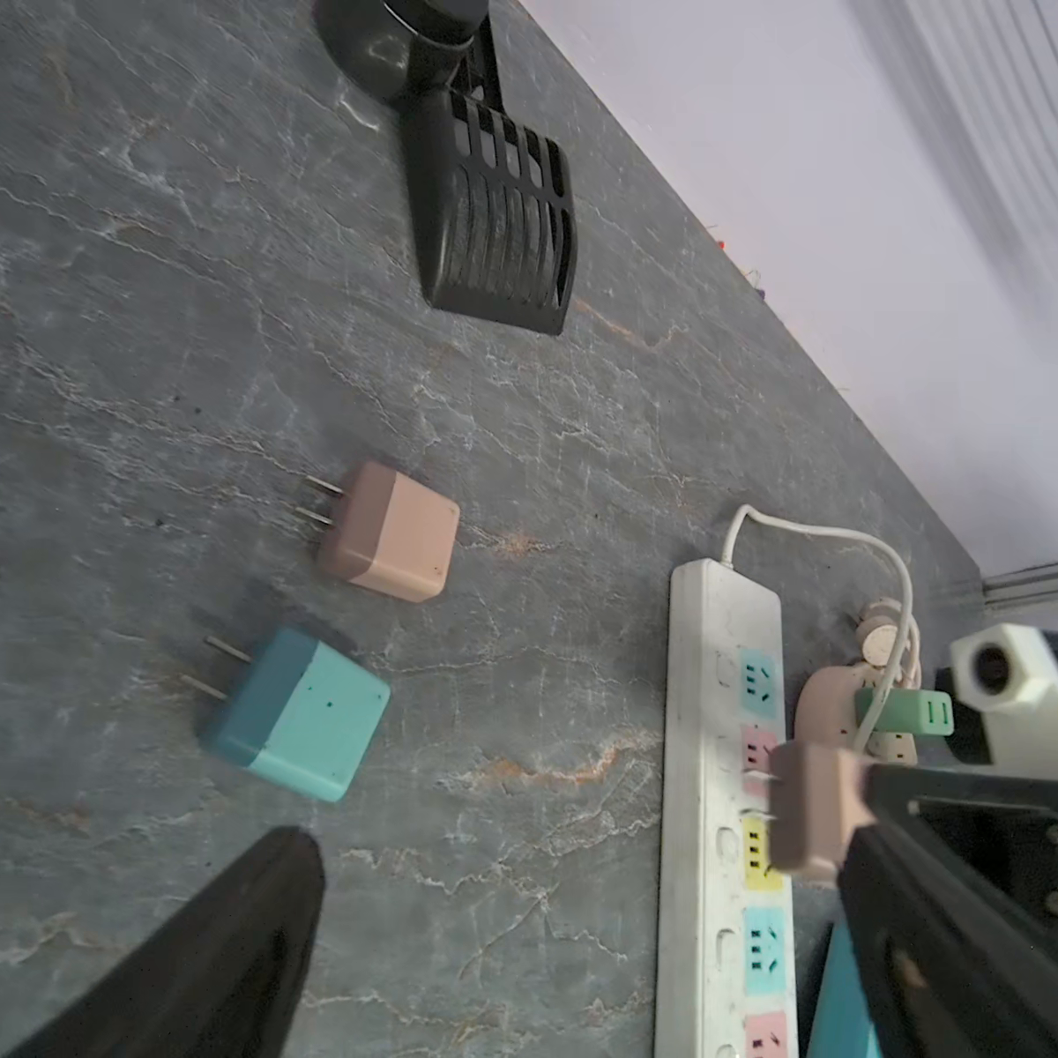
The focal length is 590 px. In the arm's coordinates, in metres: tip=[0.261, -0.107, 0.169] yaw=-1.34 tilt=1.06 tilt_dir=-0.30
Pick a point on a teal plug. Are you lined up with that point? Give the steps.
Teal plug: at (295, 725)
Going straight down, the gripper lands at: (269, 817)
Gap right in the picture ≈ -0.004 m
Gap up in the picture ≈ 0.026 m
Picture right, in the arm's axes = (cos(yaw), sin(yaw)) = (cos(-1.34), sin(-1.34)) = (0.229, -0.973)
Picture up, in the arm's axes = (-sin(yaw), cos(yaw)) = (0.973, 0.229)
Move = gap right × picture right + gap up × picture up = -0.004 × (0.229, -0.973) + 0.026 × (0.973, 0.229) = (0.024, 0.010) m
New position = tip + move = (0.261, -0.107) + (0.024, 0.010) = (0.285, -0.097) m
Length of the move = √(0.024² + 0.010²) = 0.026 m
Lined up (within 0.02 m)? 0.026 ≥ 0.02, so no
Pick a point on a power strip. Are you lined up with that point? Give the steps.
Power strip: at (725, 901)
Going straight down, the gripper lands at: (269, 817)
Gap right in the picture ≈ 0.203 m
Gap up in the picture ≈ -0.041 m
Picture right, in the arm's axes = (cos(yaw), sin(yaw)) = (cos(-1.34), sin(-1.34)) = (0.229, -0.973)
Picture up, in the arm's axes = (-sin(yaw), cos(yaw)) = (0.973, 0.229)
Move = gap right × picture right + gap up × picture up = 0.203 × (0.229, -0.973) + (-0.041) × (0.973, 0.229) = (0.007, -0.207) m
New position = tip + move = (0.261, -0.107) + (0.007, -0.207) = (0.268, -0.314) m
Length of the move = √(0.007² + (-0.207)²) = 0.207 m
Lined up (within 0.02 m)? 0.207 ≥ 0.02, so no
